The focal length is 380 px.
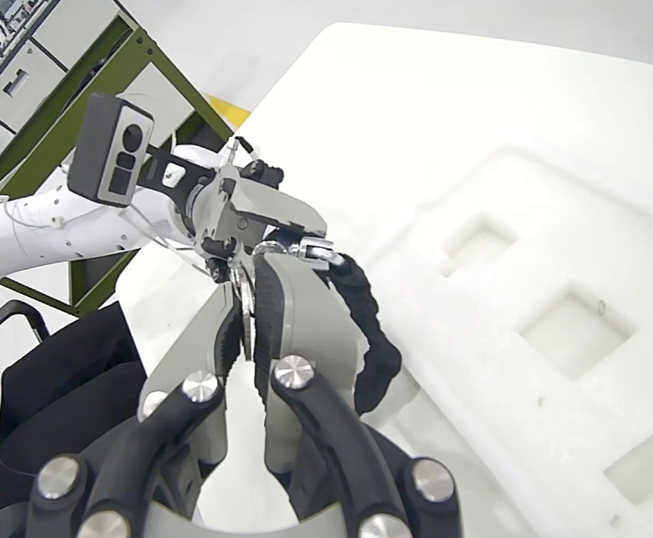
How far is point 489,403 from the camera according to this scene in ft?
0.898

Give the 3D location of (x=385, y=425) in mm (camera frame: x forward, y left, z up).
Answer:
(329, -48, -135)

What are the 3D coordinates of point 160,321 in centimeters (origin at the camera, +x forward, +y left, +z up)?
(53.2, 25.5, -8.1)

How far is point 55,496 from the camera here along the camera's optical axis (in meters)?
0.060

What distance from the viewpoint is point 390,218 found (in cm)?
42.1

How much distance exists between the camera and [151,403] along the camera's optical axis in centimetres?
7.9

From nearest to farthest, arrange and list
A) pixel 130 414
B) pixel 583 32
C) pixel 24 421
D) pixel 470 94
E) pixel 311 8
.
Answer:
pixel 470 94 < pixel 130 414 < pixel 24 421 < pixel 583 32 < pixel 311 8

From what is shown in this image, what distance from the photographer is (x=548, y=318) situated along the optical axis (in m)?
0.288

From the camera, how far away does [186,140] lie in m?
1.218

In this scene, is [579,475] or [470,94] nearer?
[579,475]

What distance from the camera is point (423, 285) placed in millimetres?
335

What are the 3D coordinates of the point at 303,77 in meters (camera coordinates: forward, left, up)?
(0.623, 0.042, 0.311)

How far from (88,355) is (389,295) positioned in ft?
2.200

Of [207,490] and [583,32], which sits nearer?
[207,490]

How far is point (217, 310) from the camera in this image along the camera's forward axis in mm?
112

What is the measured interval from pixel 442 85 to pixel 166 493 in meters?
0.506

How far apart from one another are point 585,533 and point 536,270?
0.169m

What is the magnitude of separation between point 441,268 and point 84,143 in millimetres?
287

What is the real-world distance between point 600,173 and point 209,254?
0.317 meters

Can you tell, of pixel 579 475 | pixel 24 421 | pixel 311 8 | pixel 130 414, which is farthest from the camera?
pixel 311 8

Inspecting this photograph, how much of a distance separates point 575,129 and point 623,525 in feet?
1.022

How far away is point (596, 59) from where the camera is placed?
39.4cm

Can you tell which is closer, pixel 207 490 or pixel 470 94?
pixel 207 490
